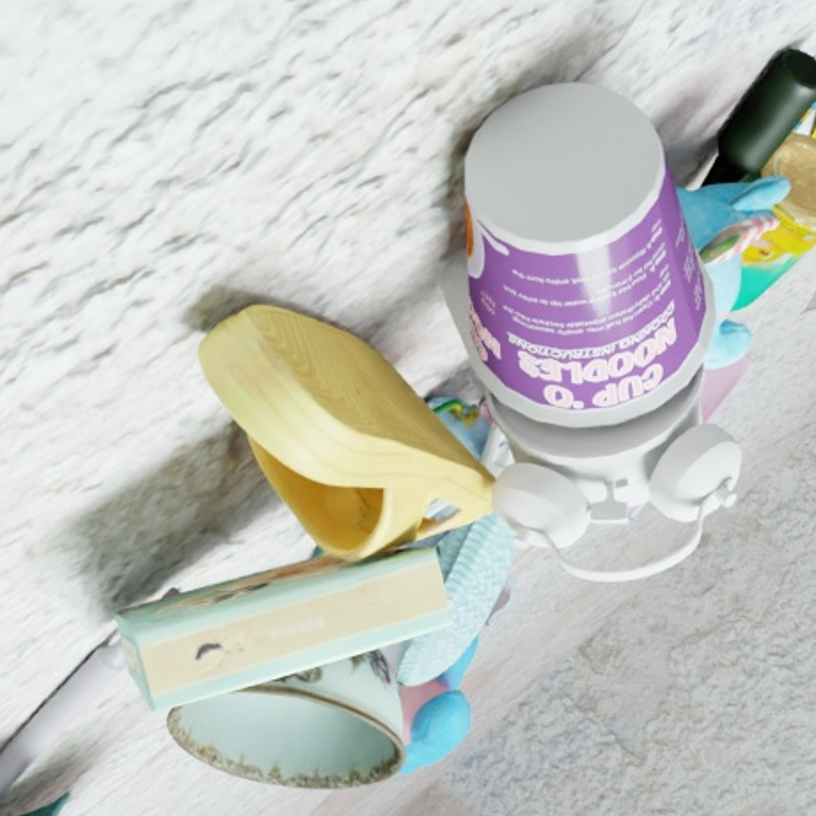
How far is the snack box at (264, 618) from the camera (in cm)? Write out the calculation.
Opposite edges: (125, 665), (443, 578)
Physical span ≈ 16.6 cm
Span in the image = √((443 - 125)² + (665 - 578)²) = 330 px
Focal length ≈ 1630 px
Distance from the camera = focal length · physical span / span in the image = 1630 · 16.6 / 330 = 82.0 cm
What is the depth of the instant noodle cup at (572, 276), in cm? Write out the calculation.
Opposite edges: (587, 83), (587, 427)
Physical span ≈ 15.3 cm
Span in the image = 427 - 83 = 344 px
Distance from the camera = focal length · physical span / span in the image = 1630 · 15.3 / 344 = 72.5 cm
